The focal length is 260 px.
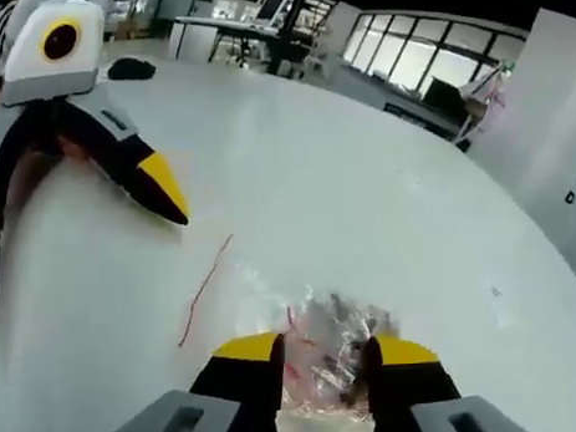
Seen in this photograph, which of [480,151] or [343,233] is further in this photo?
[480,151]

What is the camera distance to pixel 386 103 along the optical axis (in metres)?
2.215

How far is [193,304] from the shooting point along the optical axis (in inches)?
5.50

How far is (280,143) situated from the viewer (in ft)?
1.135

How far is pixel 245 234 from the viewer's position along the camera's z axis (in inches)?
7.73

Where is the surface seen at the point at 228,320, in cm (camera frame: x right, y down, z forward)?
(-3.5, 5.9, 13.9)

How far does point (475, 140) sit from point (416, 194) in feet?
8.040

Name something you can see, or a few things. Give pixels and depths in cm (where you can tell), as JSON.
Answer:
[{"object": "white desk", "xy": [341, 204], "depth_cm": 27.1}, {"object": "bag", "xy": [329, 362]}]

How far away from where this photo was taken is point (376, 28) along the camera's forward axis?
4003 mm

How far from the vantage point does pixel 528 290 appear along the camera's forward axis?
0.850 ft

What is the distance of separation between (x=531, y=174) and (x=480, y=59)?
1.941 meters

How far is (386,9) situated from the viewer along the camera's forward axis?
368.7 cm

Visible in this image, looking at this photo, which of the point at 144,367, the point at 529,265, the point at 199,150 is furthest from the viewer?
the point at 529,265

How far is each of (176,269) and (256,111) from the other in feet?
1.129

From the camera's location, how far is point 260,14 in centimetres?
66.5

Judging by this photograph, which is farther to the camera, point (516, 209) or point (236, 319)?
point (516, 209)

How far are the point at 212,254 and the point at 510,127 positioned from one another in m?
2.651

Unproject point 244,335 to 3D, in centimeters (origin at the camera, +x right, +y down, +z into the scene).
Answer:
(-2.5, 6.6, 13.4)
